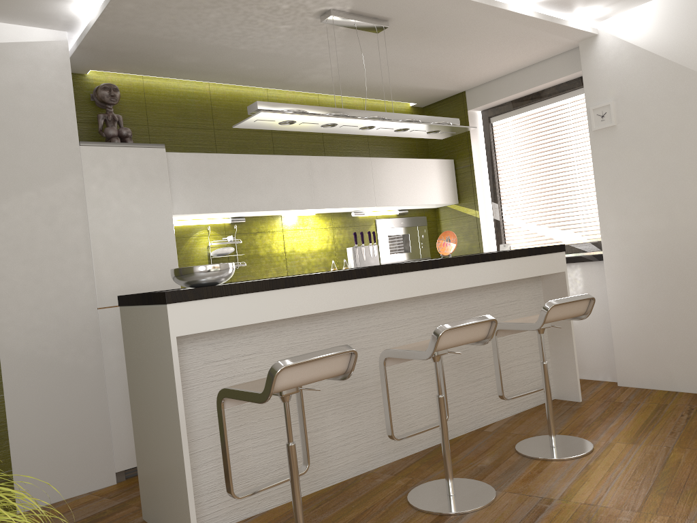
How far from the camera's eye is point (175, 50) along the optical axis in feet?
12.8

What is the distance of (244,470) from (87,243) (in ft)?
5.60

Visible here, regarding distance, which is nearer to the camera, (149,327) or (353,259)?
(149,327)

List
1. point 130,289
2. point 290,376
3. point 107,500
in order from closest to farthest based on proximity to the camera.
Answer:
point 290,376, point 107,500, point 130,289

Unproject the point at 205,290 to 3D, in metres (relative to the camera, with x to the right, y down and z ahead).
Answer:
(-0.63, 0.13, 2.64)

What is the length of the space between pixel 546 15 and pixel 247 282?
9.49 ft

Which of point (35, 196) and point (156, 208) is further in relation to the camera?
point (156, 208)

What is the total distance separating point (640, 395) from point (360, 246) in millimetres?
2567

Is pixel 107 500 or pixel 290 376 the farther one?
pixel 107 500

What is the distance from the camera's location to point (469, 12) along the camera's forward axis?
384 cm

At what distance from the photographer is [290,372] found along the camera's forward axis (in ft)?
7.08

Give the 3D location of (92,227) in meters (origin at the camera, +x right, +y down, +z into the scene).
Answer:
(-1.56, -0.21, 3.67)

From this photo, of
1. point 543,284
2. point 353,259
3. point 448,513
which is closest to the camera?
point 448,513

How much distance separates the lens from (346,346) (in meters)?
2.31

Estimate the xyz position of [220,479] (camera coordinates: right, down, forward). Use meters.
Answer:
(-0.60, 1.03, 2.84)

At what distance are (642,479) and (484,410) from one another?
1.25 metres

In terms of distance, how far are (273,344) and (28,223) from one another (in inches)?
64.2

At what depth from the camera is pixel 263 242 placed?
4914mm

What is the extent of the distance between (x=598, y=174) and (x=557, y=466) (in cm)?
243

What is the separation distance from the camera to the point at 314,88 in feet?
16.7

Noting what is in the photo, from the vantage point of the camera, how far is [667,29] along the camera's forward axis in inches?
163

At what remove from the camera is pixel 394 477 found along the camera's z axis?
3229mm

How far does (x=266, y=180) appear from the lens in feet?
15.0
